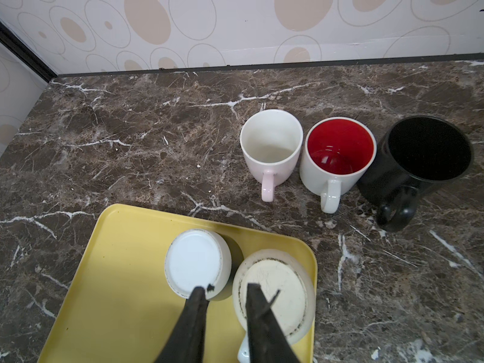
Operator: If the red-lined mug near (338, 155) were knocked straight sideways toward the closer of the photo's left and right edges, which edge would it head for, right or left?
Robot: right
Operator: Would shifting the red-lined mug near (338, 155) a little to the left in the picture bring it closer to the all-black mug near (425, 150) there?
Robot: no
Operator: Would nudging the camera rightward bring the all-black mug near (425, 150) closer to the middle of the view?
Robot: yes
